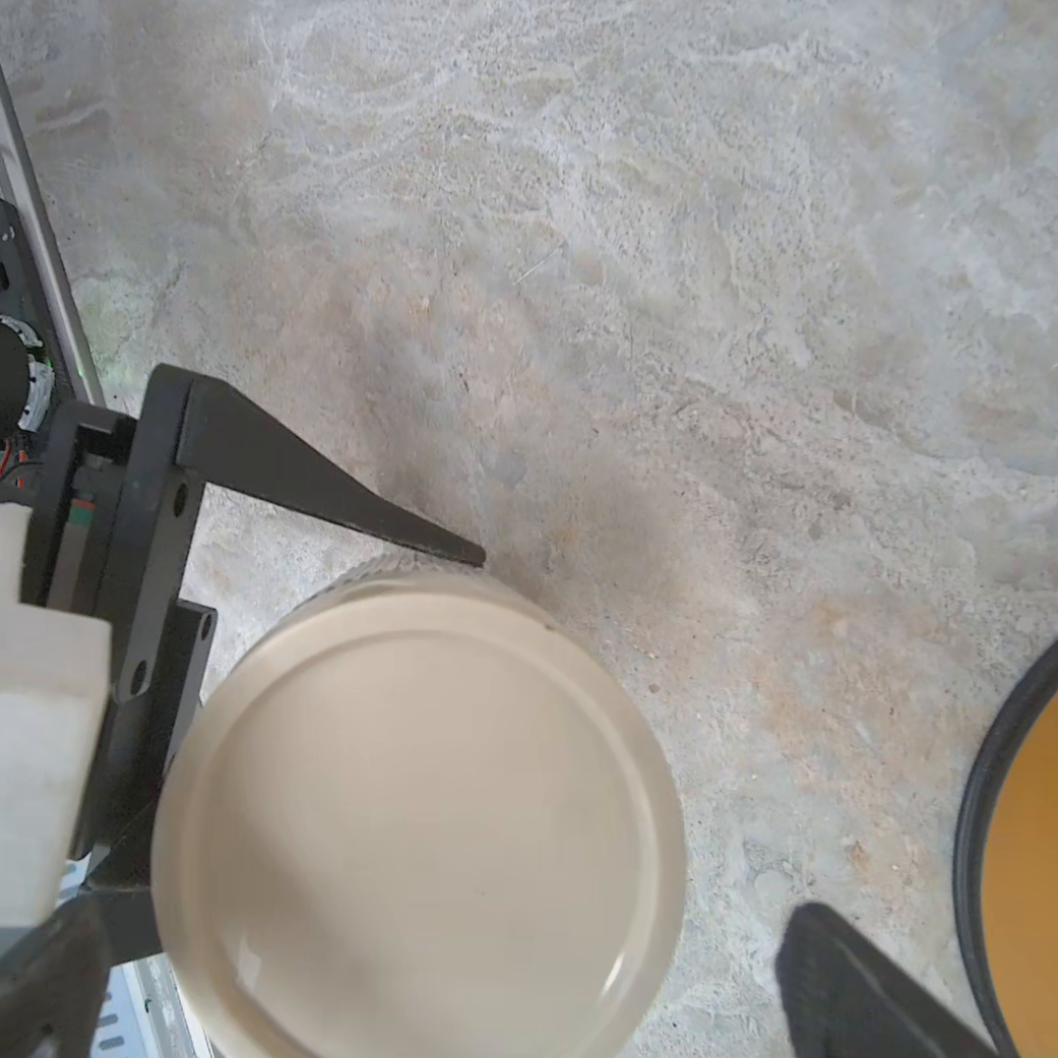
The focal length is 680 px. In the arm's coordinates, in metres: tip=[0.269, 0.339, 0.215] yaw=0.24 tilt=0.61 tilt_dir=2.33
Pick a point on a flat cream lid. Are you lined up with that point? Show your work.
Flat cream lid: at (415, 837)
Spot straight below the gripper: (481, 883)
Offset right in the picture ≈ -0.011 m
Offset up in the picture ≈ 0.006 m
Picture right, in the arm's axes = (cos(yaw), sin(yaw)) = (cos(0.24), sin(0.24)) = (0.971, 0.238)
Picture up, in the arm's axes = (-sin(yaw), cos(yaw)) = (-0.238, 0.971)
Move = offset right × picture right + offset up × picture up = -0.011 × (0.971, 0.238) + 0.006 × (-0.238, 0.971) = (-0.012, 0.003) m
Goal = tip + move = (0.269, 0.339) + (-0.012, 0.003) = (0.257, 0.342) m
Distance to move = √((-0.012)² + 0.003²) = 0.012 m
Lined up (within 0.02 m)? 0.012 < 0.02, so yes
